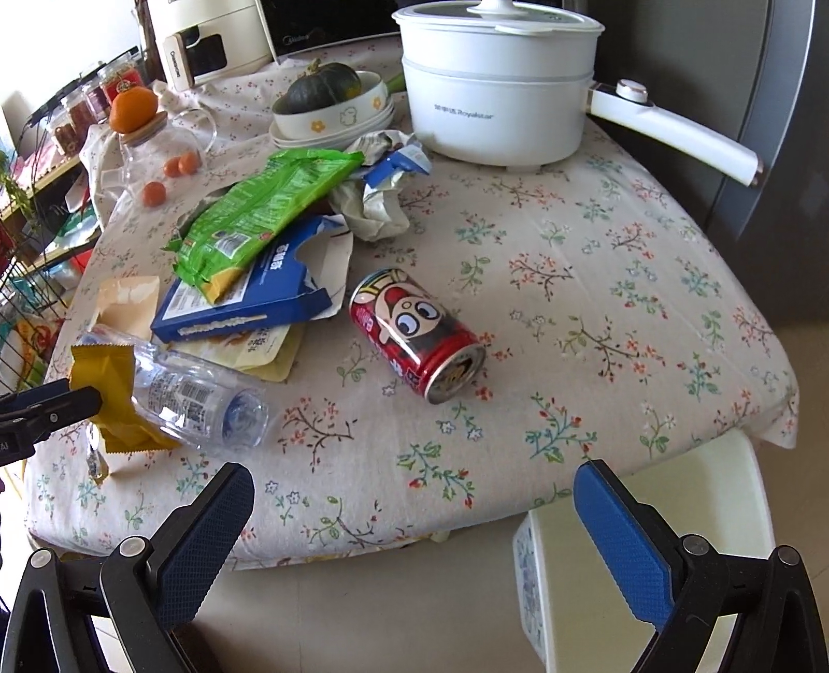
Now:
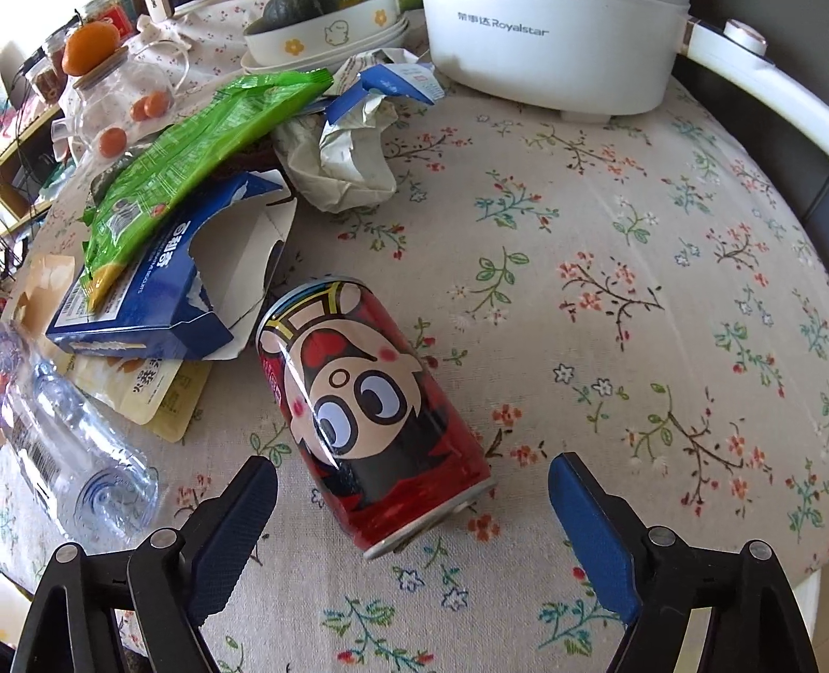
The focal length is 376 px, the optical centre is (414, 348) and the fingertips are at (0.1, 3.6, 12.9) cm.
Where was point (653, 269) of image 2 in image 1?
[567, 257]
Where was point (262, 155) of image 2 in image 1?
[323, 206]
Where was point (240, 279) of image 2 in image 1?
[328, 275]
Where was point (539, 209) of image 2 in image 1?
[494, 232]
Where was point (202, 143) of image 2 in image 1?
[278, 196]
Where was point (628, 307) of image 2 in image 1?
[551, 279]
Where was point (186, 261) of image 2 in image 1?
[296, 263]
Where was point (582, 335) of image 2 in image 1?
[524, 295]
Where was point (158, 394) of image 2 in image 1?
[274, 347]
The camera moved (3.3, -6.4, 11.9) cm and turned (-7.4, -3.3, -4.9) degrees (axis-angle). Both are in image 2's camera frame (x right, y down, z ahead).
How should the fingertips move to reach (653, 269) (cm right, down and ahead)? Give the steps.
Match in image 1: (567, 257)
Lens distortion: noticeable, but triangulation still works here
With the camera's turn undone = (567, 257) rotated by (7.4, 3.3, 4.9) degrees = (609, 216)
Disparity in y = 216 - 269 = -53 px
Pixels from centre = 216 - 348 = -132 px
Depth = (focal length × move down - pixels from centre × move ahead) / disparity = (376 × (-6.4) - (-132) × 11.9) / (-53) = (-2406.4 - (-1570.8)) / (-53) = -835.6 / (-53) = 15.8 cm
Right of the camera ≈ 12.0 cm
Down from the camera ≈ -3.9 cm
Offset = (right, down, depth) - fingertips = (12.0, -3.9, 15.8) - (0.1, 3.6, 12.9) = (11.9, -7.5, 2.9) cm
Would the fingertips close on that exact spot? no
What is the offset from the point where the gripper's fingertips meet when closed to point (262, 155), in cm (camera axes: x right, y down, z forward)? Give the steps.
Match in image 1: (323, 206)
Lens distortion: too large to triangulate
Estimated depth ≈ 17.2 cm
Right of the camera ≈ -8.2 cm
Down from the camera ≈ -10.4 cm
Offset = (right, down, depth) - fingertips = (-8.2, -10.4, 17.2) - (0.1, 3.6, 12.9) = (-8.3, -14.0, 4.3) cm
Would the fingertips close on that exact spot? no
